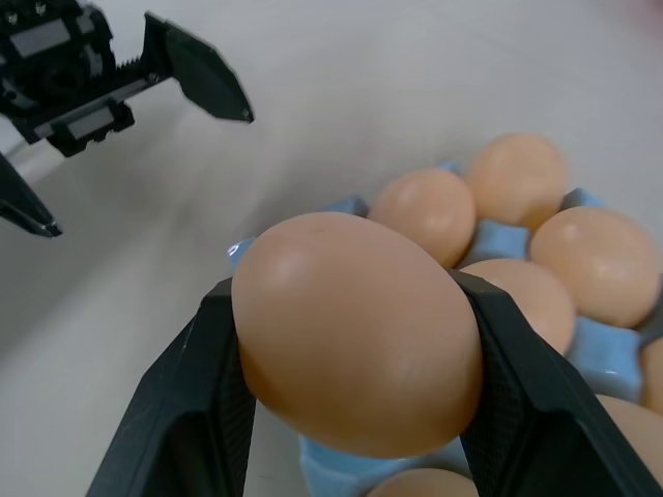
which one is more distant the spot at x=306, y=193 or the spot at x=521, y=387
I'd go with the spot at x=306, y=193.
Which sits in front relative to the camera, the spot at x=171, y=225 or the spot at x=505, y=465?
It looks like the spot at x=505, y=465 is nearer.
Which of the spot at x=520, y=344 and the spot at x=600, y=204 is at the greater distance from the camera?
the spot at x=600, y=204
